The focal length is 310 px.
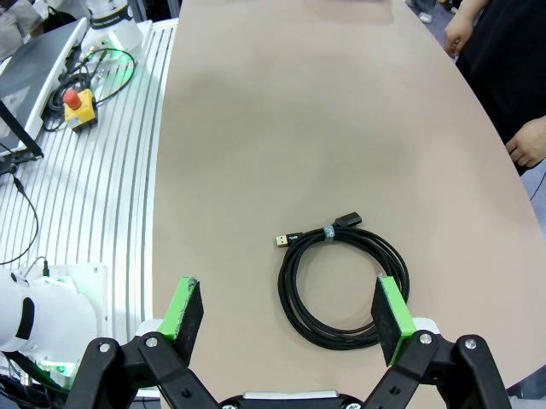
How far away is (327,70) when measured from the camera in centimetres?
51.3

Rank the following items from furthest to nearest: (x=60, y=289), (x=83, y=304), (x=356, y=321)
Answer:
(x=83, y=304)
(x=60, y=289)
(x=356, y=321)

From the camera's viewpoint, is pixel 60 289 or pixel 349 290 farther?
pixel 60 289

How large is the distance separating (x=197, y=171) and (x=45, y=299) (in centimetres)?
30.2

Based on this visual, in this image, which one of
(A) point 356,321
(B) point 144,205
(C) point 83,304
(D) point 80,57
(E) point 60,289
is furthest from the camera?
(D) point 80,57

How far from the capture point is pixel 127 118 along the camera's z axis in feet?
2.185

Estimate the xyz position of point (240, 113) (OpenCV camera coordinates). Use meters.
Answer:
(-0.053, -0.154, 0.468)

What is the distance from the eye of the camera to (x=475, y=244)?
370 mm

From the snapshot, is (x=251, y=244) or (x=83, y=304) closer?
(x=251, y=244)

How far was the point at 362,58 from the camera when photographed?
1.743ft

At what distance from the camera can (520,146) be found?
51.9 centimetres

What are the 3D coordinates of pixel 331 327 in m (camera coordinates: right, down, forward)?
(0.062, 0.126, 0.316)

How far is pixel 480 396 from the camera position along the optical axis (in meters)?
0.063

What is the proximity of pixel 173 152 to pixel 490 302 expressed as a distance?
1.648 feet

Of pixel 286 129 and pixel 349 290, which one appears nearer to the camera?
pixel 349 290

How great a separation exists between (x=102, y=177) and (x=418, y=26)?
815mm

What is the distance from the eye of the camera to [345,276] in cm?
35.8

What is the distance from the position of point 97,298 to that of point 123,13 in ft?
2.467

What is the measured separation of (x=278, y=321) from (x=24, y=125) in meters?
0.790

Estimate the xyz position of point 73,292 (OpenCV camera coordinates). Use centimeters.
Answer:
(-34.9, 14.1, 44.7)

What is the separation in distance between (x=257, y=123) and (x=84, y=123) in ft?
1.587

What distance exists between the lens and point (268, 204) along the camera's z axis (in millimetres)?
400

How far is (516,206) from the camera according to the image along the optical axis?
1.294 ft
